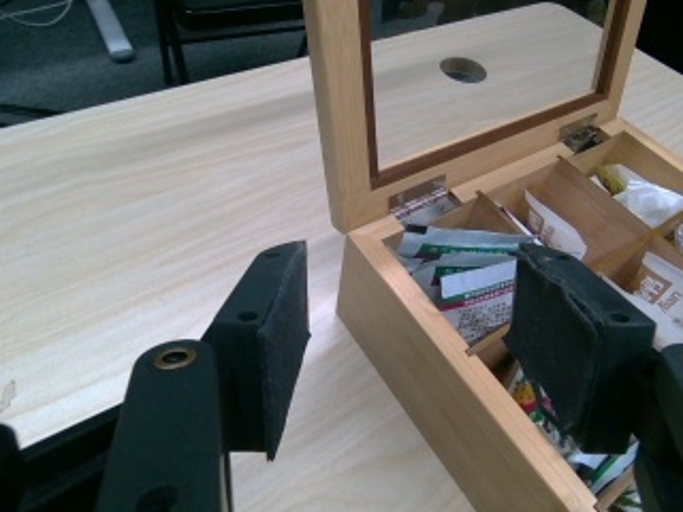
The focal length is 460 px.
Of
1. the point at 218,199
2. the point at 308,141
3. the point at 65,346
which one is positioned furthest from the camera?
the point at 308,141

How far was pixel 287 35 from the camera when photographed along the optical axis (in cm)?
165.3

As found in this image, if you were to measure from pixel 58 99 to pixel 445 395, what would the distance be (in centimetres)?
154.2

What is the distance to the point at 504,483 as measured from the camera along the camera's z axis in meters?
0.185

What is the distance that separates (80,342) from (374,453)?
0.556 ft

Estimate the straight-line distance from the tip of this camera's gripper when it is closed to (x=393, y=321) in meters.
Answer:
0.109

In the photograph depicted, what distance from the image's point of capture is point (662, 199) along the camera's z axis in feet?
0.860

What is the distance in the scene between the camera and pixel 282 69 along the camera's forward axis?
445mm

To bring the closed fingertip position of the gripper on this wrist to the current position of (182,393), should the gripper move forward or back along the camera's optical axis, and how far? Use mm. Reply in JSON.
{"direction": "back", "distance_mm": 50}

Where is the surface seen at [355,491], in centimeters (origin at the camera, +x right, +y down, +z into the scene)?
(0.7, 11.4, 22.3)

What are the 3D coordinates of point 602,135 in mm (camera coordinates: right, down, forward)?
(176, -81, 298)

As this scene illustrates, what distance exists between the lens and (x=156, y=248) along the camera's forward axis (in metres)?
0.304

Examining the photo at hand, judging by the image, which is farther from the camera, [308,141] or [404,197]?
[308,141]

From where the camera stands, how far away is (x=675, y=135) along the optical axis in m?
0.433

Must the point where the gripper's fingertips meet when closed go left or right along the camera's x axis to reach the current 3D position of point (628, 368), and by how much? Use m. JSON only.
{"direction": "right", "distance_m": 0.029}

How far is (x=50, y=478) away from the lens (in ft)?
0.206

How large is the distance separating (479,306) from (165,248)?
202 mm

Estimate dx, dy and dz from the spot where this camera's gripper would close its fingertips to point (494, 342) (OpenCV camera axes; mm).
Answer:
(50, 31, 88)

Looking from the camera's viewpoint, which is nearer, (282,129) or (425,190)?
(425,190)

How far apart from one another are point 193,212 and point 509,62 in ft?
0.729

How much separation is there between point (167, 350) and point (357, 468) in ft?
0.608

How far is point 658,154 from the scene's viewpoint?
0.939 ft

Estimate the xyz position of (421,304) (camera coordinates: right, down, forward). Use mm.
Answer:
(36, 21, 202)

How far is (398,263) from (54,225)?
0.232 metres

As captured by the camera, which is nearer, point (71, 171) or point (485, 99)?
point (485, 99)

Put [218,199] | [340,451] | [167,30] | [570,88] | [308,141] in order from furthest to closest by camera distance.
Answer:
1. [167,30]
2. [308,141]
3. [218,199]
4. [570,88]
5. [340,451]

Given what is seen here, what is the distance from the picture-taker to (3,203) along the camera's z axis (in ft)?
1.041
